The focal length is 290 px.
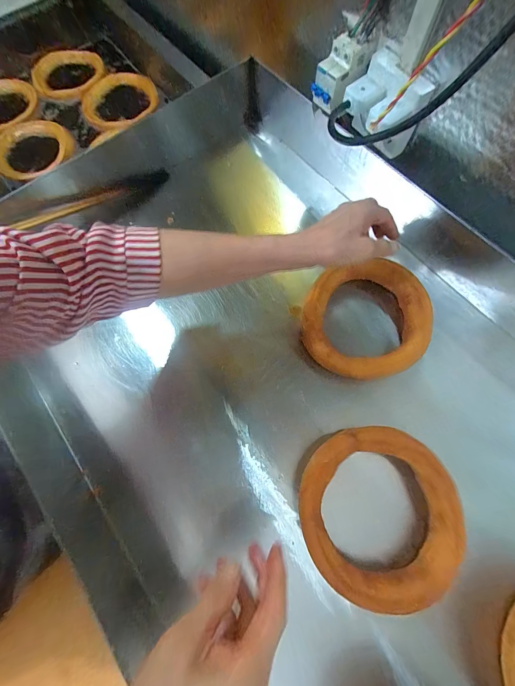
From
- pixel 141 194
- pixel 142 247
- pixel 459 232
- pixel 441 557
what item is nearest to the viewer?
pixel 142 247

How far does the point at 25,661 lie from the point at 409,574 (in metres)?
0.542

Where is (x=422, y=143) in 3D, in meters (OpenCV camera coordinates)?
(0.228, -0.275, 0.400)

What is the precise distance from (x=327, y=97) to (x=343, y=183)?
15.0 cm

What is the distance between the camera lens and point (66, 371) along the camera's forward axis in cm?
45.3

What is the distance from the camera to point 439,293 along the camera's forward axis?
17.95 inches

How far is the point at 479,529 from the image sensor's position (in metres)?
0.594

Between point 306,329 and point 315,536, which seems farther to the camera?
point 306,329

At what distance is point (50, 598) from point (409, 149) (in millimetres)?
858

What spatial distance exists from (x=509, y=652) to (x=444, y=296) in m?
0.433

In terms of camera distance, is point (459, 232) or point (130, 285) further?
point (459, 232)

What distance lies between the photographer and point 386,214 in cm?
35.1

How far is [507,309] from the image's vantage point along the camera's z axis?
41.2cm

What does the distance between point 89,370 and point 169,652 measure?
1.273ft

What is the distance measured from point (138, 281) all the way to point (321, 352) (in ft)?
0.803

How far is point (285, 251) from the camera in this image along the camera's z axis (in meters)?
0.305

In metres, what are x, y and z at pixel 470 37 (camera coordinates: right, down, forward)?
(0.228, -0.327, 0.310)

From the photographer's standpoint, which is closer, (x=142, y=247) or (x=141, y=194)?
(x=142, y=247)

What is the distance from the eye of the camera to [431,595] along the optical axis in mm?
301

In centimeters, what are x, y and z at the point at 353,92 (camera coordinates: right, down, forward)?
(12.5, -32.5, 37.7)

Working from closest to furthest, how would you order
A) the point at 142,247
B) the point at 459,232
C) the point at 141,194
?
the point at 142,247 < the point at 459,232 < the point at 141,194

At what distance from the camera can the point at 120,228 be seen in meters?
0.275

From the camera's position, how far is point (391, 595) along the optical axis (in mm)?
309
